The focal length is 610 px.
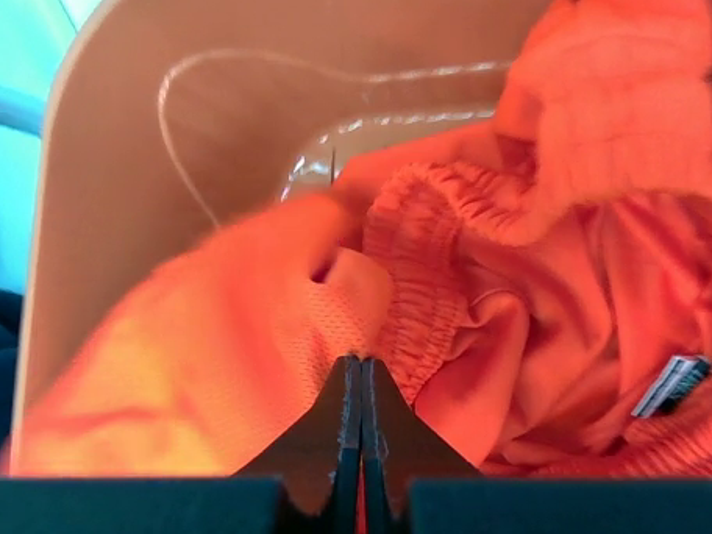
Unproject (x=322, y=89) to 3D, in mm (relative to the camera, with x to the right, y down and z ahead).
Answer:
(-16, -87, 305)

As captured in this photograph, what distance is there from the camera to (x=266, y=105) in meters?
0.304

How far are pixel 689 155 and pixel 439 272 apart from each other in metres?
0.142

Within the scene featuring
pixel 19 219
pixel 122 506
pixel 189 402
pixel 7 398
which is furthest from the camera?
pixel 19 219

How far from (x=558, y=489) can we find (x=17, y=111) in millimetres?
416

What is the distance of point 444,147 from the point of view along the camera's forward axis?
29.4 cm

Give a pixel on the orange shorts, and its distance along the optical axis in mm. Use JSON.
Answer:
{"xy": [550, 272], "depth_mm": 266}

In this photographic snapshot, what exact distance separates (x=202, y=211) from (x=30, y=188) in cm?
25.4

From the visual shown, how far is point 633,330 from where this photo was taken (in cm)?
25.0

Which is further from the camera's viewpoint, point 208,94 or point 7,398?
point 7,398

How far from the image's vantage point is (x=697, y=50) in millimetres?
168

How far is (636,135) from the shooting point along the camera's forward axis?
0.519ft

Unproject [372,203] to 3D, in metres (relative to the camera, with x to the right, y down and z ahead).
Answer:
(0.008, -0.028, 0.279)

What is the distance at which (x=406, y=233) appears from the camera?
27.9 cm

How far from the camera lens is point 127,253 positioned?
26.7cm

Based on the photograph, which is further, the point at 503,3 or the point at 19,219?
the point at 19,219

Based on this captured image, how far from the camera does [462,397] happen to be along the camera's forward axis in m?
0.269
